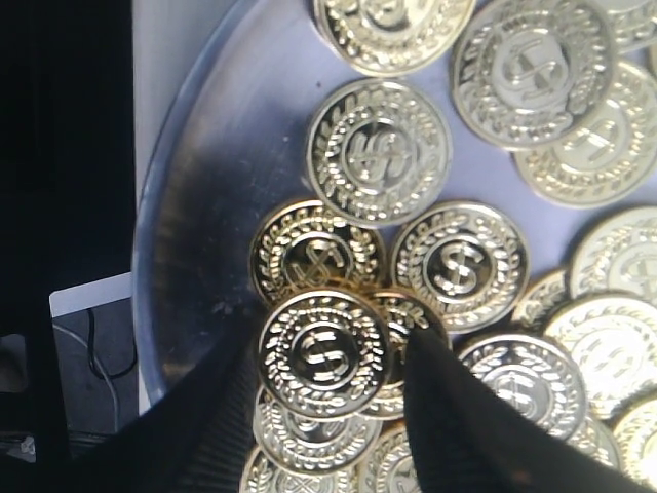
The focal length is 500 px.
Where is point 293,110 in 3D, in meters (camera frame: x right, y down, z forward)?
(-0.008, -0.026, 0.114)

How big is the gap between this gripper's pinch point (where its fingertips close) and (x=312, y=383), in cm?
0.9

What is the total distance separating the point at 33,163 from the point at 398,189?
0.24 m

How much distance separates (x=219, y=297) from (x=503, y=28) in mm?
90

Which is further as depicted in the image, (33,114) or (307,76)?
(33,114)

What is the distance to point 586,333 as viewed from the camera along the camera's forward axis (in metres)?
0.12

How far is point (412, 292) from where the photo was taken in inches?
4.95

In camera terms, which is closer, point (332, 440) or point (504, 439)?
point (504, 439)

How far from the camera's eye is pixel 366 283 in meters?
0.13

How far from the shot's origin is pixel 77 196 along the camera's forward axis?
305mm

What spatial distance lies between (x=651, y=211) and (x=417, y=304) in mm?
57

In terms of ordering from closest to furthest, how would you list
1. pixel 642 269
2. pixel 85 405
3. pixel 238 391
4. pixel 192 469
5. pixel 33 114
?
pixel 192 469
pixel 238 391
pixel 642 269
pixel 33 114
pixel 85 405

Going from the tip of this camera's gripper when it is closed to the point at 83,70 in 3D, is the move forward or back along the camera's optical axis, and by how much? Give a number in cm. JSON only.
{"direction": "forward", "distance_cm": 15.0}

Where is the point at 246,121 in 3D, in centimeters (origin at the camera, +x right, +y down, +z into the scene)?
(-1.8, -2.3, 11.3)

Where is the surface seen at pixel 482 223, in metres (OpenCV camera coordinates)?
(0.037, -0.001, 0.121)

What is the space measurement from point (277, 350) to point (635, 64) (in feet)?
0.34

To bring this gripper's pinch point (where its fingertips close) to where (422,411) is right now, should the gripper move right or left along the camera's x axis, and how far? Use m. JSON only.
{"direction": "right", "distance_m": 0.018}

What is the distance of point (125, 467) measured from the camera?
6.5 centimetres

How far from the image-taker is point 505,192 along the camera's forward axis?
120mm

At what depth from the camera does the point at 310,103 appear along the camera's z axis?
4.49 inches

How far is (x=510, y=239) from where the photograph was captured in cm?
12.2

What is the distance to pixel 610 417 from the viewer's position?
129 millimetres

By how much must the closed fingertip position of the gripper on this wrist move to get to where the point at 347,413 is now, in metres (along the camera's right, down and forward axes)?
(0.004, 0.013, 0.007)

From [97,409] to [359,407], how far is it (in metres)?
0.97

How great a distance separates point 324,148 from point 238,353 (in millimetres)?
49

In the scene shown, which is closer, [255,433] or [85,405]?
[255,433]

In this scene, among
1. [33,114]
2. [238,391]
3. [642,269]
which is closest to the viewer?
[238,391]
